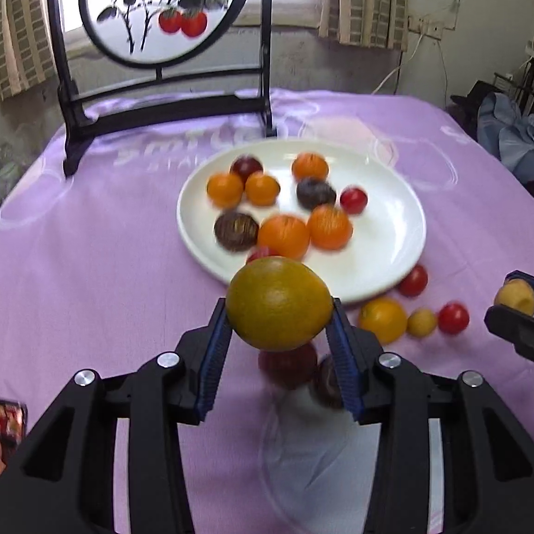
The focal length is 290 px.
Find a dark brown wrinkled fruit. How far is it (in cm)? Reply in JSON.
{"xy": [236, 231], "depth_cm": 25.7}
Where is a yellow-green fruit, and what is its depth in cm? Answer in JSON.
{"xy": [278, 302], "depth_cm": 9.7}
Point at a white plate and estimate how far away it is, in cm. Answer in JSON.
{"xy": [386, 246], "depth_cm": 27.8}
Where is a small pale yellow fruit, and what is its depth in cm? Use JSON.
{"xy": [515, 294], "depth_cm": 10.7}
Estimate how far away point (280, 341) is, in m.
0.10
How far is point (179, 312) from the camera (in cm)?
22.7
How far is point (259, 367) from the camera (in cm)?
19.8
